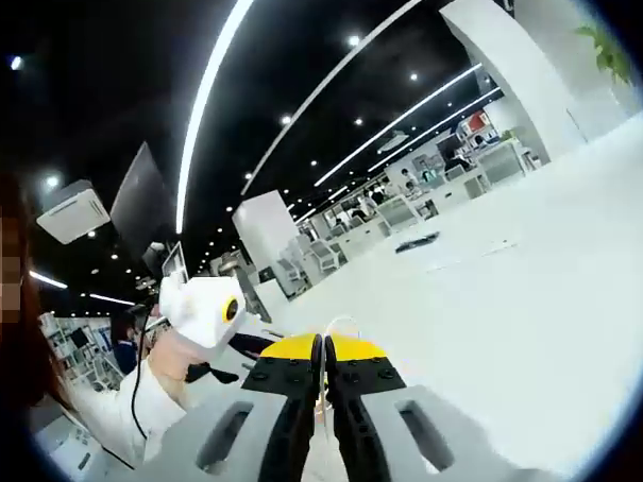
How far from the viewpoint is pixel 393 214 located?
248.5cm

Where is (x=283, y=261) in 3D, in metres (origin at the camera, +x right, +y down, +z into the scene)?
(-0.799, 0.433, 4.637)

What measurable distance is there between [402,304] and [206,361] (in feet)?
0.946

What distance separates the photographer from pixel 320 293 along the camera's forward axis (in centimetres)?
70.0

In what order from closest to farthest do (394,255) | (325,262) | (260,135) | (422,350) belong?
(422,350)
(394,255)
(260,135)
(325,262)

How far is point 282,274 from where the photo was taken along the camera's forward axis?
4.620 meters

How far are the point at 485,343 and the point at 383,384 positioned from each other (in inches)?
6.26

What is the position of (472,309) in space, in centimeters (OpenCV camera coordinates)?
(17.4, 8.0, 20.8)

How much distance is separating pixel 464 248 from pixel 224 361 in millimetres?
448

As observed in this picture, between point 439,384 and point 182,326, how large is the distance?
0.778 feet

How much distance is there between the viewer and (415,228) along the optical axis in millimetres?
913

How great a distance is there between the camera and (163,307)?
172 millimetres

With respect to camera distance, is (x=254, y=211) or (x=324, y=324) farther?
(x=254, y=211)

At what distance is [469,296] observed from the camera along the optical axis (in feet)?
0.771

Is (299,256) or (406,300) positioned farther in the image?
(299,256)

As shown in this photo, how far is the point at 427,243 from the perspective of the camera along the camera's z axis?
0.587 meters

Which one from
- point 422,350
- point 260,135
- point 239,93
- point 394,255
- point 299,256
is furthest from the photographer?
point 299,256

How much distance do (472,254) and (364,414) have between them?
0.395 metres

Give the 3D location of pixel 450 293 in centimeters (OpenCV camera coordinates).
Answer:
(18.2, 7.5, 27.5)

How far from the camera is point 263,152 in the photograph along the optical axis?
349.2 centimetres

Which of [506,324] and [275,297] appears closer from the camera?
[506,324]

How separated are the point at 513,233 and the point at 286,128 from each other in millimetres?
3397

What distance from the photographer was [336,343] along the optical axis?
0.101 meters
